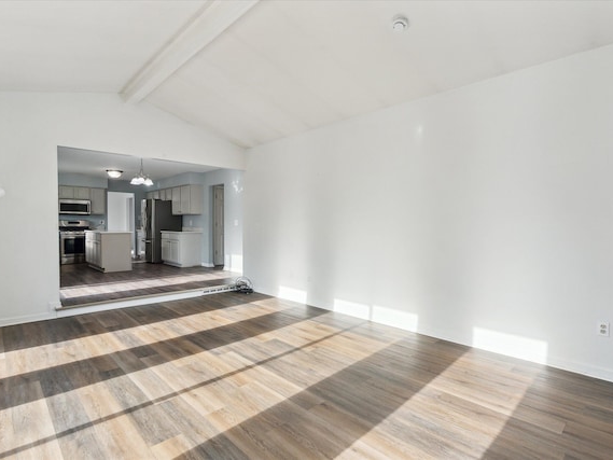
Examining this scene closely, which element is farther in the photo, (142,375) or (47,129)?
(47,129)

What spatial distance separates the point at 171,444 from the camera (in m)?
1.87

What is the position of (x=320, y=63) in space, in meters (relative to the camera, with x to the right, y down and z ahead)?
(0.14, -1.67, 3.46)

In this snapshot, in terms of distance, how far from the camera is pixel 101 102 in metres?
4.54

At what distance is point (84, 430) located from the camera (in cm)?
197

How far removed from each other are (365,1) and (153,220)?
8054 mm

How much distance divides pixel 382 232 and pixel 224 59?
2.61 metres

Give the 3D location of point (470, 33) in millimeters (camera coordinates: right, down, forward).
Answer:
(1304, -1564, 2781)

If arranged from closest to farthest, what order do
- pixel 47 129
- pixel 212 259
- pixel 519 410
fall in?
pixel 519 410 → pixel 47 129 → pixel 212 259

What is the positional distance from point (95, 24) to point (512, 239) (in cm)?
404

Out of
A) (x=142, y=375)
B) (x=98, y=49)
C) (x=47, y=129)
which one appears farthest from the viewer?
(x=47, y=129)

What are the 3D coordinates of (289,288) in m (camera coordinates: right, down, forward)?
(-0.28, 0.92, 5.44)

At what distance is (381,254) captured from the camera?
418 cm

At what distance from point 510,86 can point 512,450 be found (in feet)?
9.56

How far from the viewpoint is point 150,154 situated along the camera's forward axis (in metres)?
5.00

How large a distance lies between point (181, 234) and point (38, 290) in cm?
449

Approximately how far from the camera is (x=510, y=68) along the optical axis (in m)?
3.13

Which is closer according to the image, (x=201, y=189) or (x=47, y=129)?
(x=47, y=129)

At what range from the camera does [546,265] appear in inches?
119

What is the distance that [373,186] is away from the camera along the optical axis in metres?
4.26

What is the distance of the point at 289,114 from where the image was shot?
15.3 feet

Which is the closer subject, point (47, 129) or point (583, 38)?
point (583, 38)

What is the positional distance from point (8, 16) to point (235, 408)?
3167 millimetres
